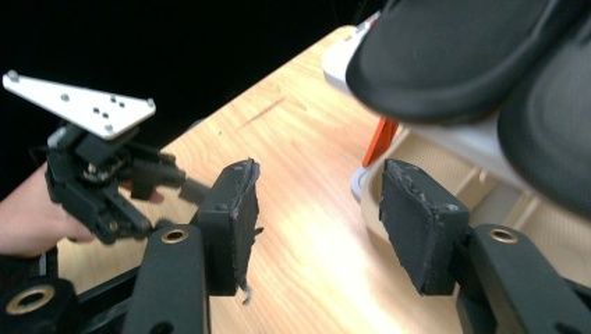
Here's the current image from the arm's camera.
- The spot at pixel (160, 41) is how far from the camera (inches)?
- around 43.9 in
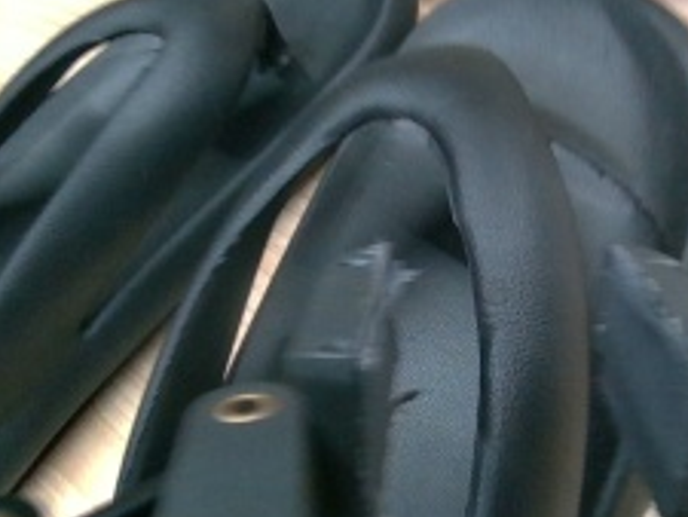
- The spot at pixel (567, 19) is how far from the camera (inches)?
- around 7.3 in
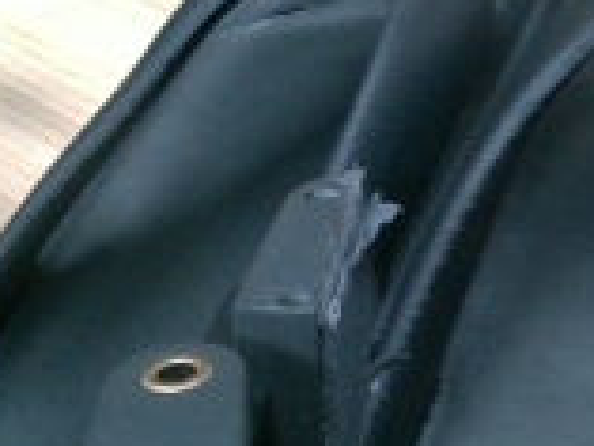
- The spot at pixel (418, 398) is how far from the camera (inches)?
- around 6.2 in
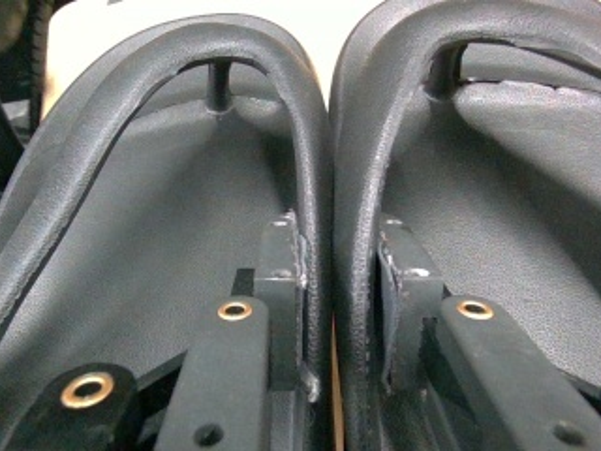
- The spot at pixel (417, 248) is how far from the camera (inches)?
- around 3.3 in
